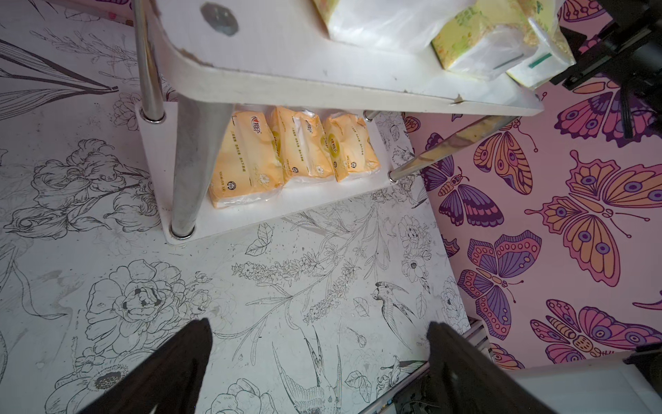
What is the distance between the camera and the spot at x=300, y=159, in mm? Close to 393 mm.
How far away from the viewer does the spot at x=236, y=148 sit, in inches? About 12.8 in.
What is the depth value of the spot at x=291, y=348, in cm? 38.9 cm or so.
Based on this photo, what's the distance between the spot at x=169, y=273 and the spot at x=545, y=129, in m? roughly 0.814 m
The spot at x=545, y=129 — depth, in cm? The camera is 54.1 cm from the spot at x=545, y=129.
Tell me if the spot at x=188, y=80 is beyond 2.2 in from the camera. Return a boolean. True
